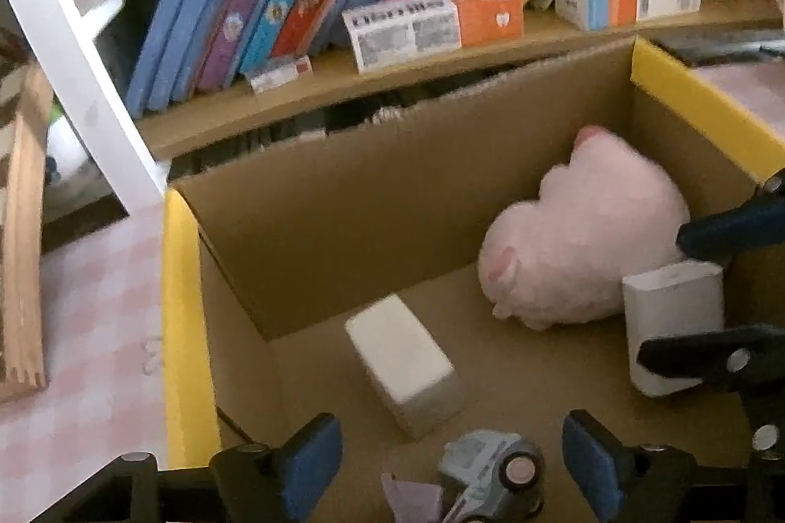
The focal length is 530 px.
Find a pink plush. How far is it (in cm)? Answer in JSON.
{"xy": [583, 252], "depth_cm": 23.3}
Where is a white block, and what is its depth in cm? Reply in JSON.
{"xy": [403, 366], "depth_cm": 22.4}
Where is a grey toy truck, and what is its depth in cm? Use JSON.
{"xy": [480, 490], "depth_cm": 18.1}
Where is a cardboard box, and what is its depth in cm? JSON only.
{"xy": [339, 224], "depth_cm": 24.8}
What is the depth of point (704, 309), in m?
0.208
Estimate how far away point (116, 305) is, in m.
0.328
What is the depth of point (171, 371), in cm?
14.2
